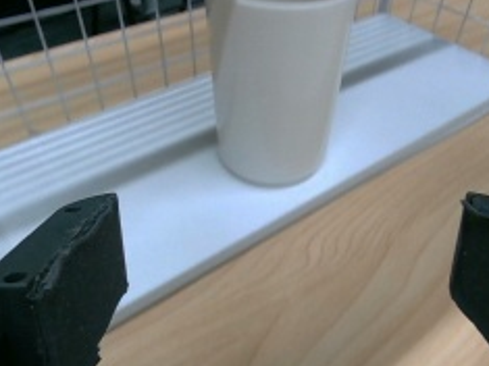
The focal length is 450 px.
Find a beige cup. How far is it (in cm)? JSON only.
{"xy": [281, 71], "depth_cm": 20.1}
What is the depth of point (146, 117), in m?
0.303
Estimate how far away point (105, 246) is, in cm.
9.2
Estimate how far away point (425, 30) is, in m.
0.411
